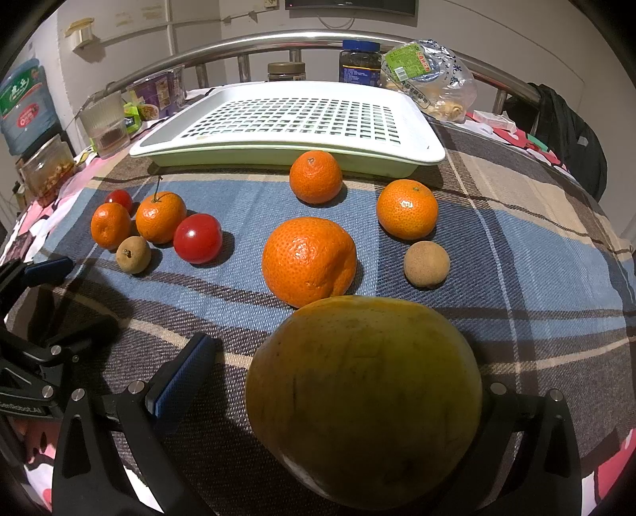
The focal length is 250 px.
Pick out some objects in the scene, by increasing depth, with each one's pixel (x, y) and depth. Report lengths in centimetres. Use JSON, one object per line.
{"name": "red cherry tomato", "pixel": [197, 239], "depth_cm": 12.4}
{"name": "red cherry tomato", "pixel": [122, 197], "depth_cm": 15.8}
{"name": "white green plastic basket", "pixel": [367, 129], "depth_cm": 23.7}
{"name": "purple snack package", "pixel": [160, 95], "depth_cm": 31.6}
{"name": "jar with brown lid", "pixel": [289, 71], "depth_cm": 33.3}

